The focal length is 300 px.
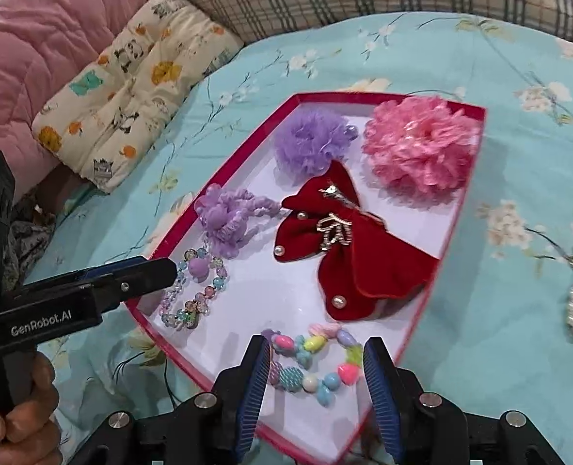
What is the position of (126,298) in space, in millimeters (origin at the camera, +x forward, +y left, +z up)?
(147, 90, -34)

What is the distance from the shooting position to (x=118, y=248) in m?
0.34

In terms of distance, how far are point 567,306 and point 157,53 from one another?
72.5 centimetres

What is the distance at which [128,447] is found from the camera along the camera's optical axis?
0.05 metres

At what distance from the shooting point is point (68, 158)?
0.43m

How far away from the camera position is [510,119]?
0.704 ft

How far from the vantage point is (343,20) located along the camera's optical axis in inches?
16.27

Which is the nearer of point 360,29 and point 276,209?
point 276,209

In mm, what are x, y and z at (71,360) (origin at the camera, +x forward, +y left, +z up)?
(245, 243, -130)

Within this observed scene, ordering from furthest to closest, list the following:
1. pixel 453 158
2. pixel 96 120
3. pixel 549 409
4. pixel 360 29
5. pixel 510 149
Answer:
pixel 96 120 > pixel 360 29 > pixel 510 149 > pixel 453 158 > pixel 549 409

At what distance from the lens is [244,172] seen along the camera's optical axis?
297 mm

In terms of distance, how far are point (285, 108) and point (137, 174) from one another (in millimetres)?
281

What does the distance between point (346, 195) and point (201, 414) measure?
0.566 ft

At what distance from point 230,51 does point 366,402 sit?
64.8 cm

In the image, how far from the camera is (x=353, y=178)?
241 millimetres

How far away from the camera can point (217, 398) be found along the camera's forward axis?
0.246ft

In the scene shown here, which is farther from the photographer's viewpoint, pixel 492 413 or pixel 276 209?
pixel 276 209

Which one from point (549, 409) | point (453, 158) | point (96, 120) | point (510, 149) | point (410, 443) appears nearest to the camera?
point (410, 443)

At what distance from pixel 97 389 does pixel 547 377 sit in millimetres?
316

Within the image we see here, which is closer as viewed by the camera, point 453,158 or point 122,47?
point 453,158

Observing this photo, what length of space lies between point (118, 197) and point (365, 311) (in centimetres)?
44.0

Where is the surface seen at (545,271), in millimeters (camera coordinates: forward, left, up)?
(137, -166, -19)

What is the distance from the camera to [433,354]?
139 mm
